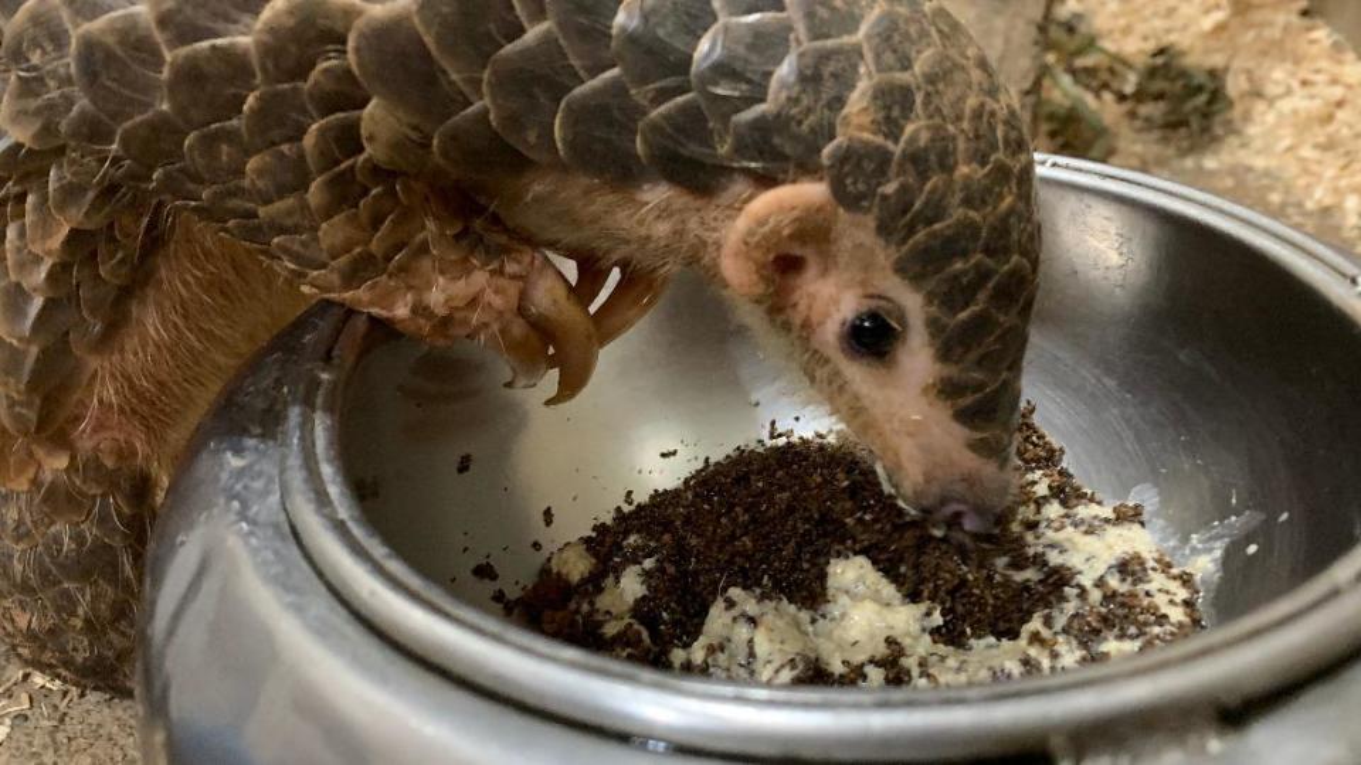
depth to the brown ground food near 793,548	463 mm
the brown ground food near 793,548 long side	141 mm
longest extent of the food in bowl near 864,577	159 mm
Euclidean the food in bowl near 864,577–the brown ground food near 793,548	20 mm
